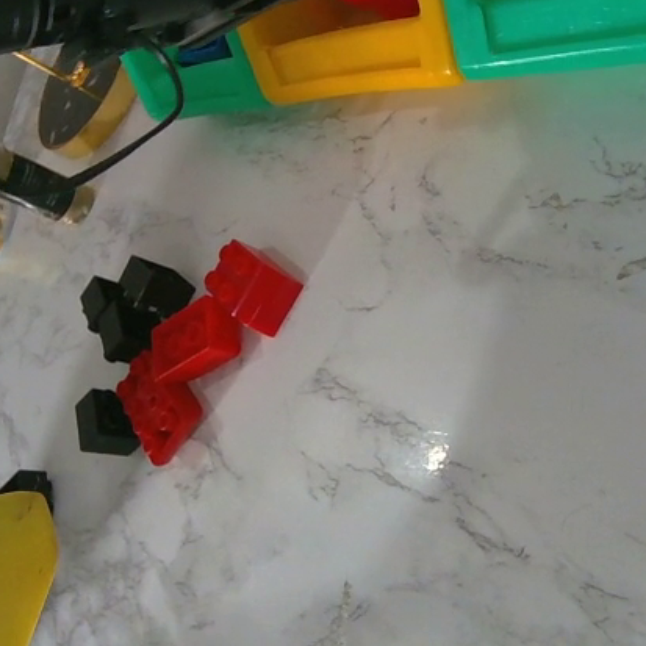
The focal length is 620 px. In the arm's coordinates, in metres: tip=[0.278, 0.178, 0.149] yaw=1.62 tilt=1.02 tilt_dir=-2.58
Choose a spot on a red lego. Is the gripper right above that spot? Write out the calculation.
Red lego: at (247, 282)
Where the gripper would land: (629, 543)
Error right in the picture: about -0.158 m
Error up in the picture: about 0.124 m
Picture right, in the arm's axes = (cos(yaw), sin(yaw)) = (cos(1.62), sin(1.62)) = (-0.049, 0.999)
Picture up, in the arm's axes = (-sin(yaw), cos(yaw)) = (-0.999, -0.049)
Move = error right * picture right + error up * picture up = -0.158 * (-0.049, 0.999) + 0.124 * (-0.999, -0.049) = (-0.116, -0.164) m
New position = tip + move = (0.278, 0.178) + (-0.116, -0.164) = (0.162, 0.014) m
Distance to move = sqrt((-0.116)^2 + (-0.164)^2) = 0.201 m
Lined up (within 0.02 m)? 0.201 >= 0.02, so no
